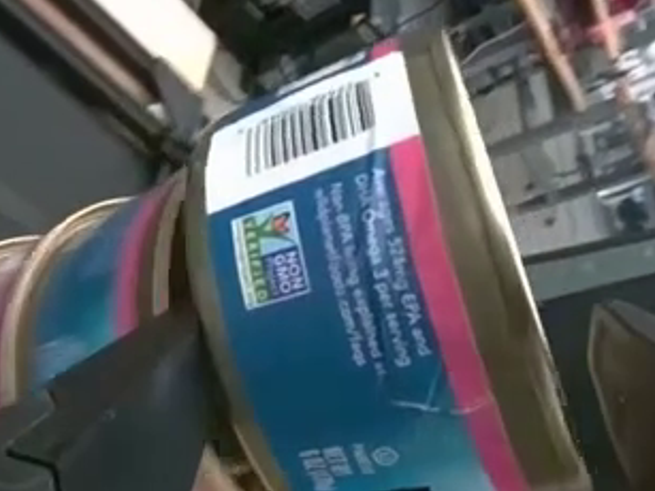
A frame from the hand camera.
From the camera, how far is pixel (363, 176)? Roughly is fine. Its depth is about 9 cm.
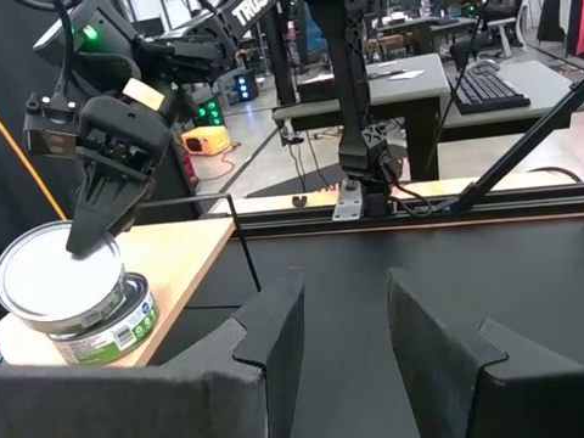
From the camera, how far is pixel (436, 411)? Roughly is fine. Its depth is about 7 cm.
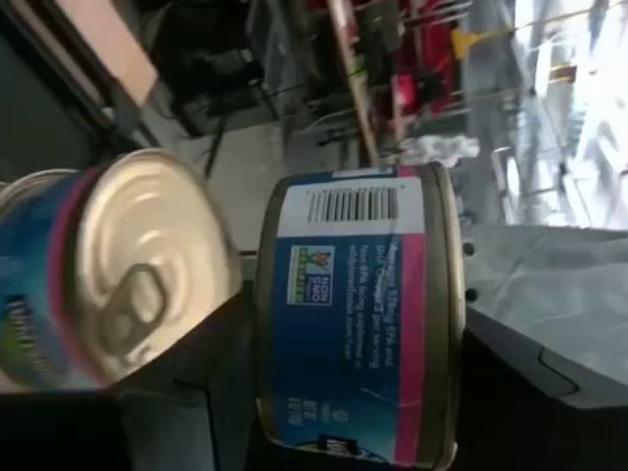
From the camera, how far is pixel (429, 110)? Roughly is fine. Its depth is about 424 cm.
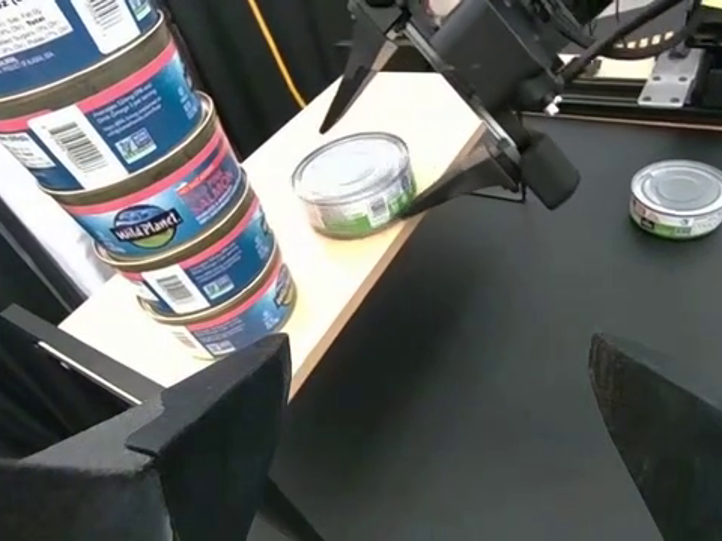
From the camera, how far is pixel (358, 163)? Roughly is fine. Its depth is about 34 cm.
